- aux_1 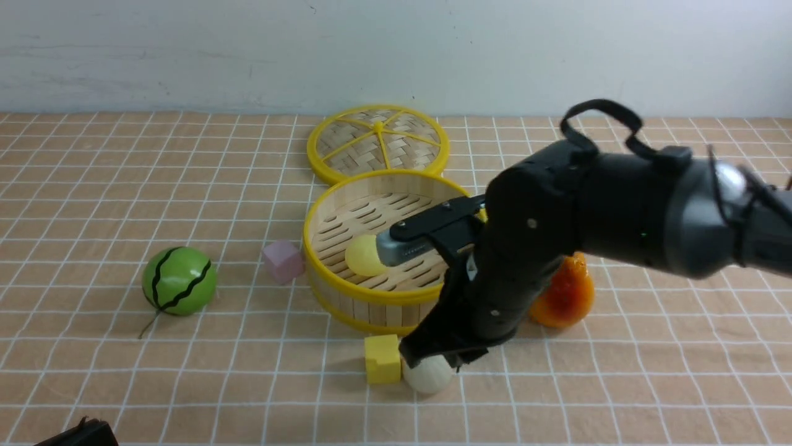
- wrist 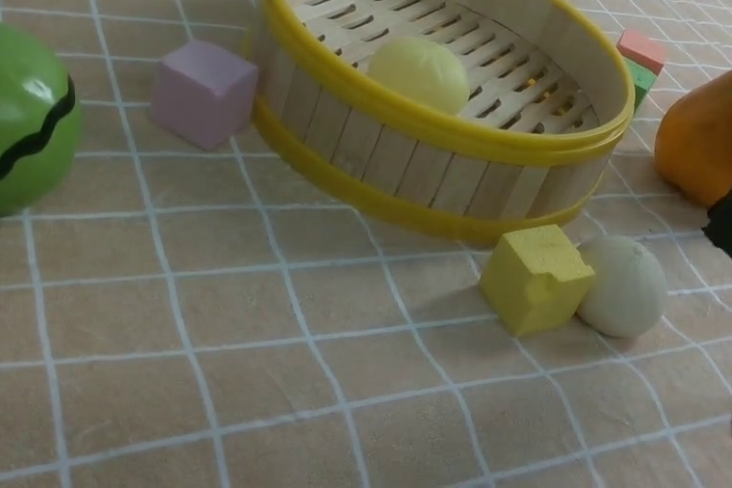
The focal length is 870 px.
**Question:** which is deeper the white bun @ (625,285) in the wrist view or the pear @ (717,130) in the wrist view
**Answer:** The pear

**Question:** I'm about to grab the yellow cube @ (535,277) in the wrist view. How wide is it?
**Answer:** 4.9 cm

